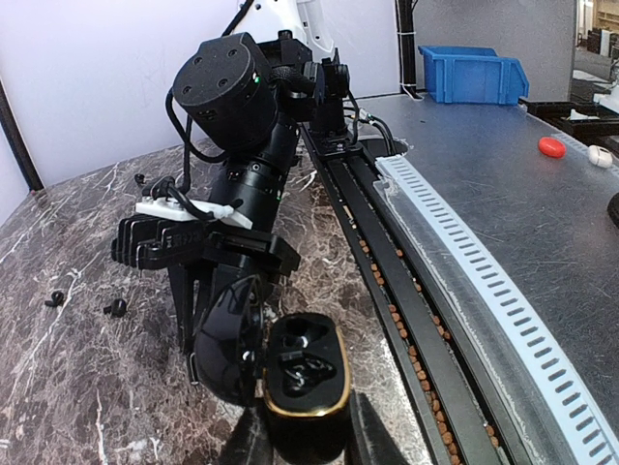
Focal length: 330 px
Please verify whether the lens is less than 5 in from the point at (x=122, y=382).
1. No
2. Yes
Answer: 1
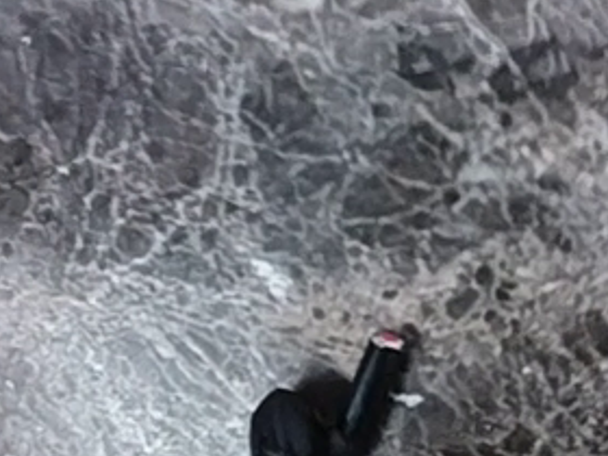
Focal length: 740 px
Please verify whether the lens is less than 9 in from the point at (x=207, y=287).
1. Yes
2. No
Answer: 1
